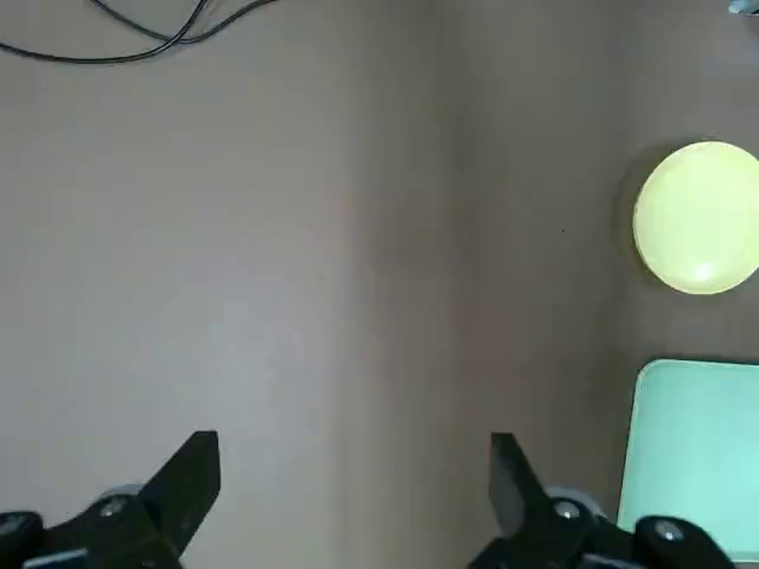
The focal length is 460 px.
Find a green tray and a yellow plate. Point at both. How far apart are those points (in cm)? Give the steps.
Green tray: pixel (691, 465), depth ≈ 60.0 cm
Yellow plate: pixel (696, 206), depth ≈ 57.1 cm
Difference across the image ≈ 33.6 cm
Depth difference = 60.0 - 57.1 = 2.9 cm
Distance = √(difference across the image² + depth difference²) = √(33.6² + 2.9²) = 33.7 cm
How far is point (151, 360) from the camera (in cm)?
53.5
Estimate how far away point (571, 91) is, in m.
0.550
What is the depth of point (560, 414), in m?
0.582
